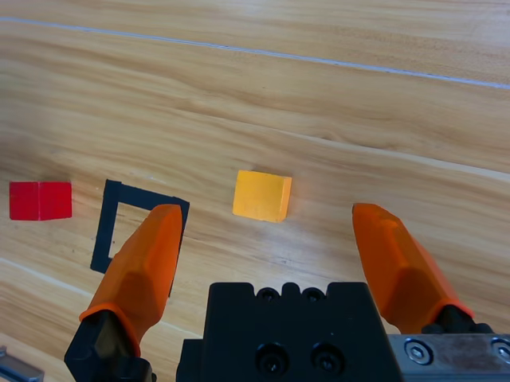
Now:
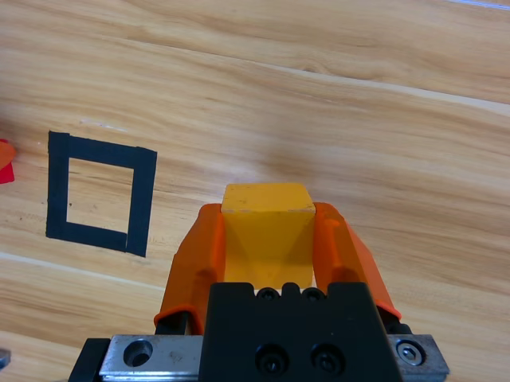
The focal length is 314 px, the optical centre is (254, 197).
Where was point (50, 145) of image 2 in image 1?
[105, 190]
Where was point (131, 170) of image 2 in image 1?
hidden
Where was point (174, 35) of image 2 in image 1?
[213, 106]
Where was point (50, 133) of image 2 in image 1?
[107, 181]
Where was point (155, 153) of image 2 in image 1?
[188, 203]
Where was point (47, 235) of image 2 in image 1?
[91, 267]
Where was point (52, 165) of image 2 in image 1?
[105, 207]
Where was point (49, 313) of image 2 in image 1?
hidden
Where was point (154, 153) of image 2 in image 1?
[187, 203]
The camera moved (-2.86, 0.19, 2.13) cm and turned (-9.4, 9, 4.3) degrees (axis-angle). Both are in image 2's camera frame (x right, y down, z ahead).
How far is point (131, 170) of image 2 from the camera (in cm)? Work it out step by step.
In image 1: hidden, so can't triangulate
Depth: about 28.1 cm
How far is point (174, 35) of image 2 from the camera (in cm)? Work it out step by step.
In image 1: (213, 106)
Lens distortion: small
Without the rotation = (213, 106) rotated by (9.4, -9, -4.3) degrees = (147, 48)
Shift in x = 147 - 174 = -27 px
Pixels from centre = 147 - 254 = -107 px
Depth = (focal length * move right - pixels from centre * move ahead) / shift = (314 * (-2.86) - (-107) * 2.13) / (-27) = (-898.04 - (-227.91)) / (-27) = -670.13 / (-27) = 24.8 cm
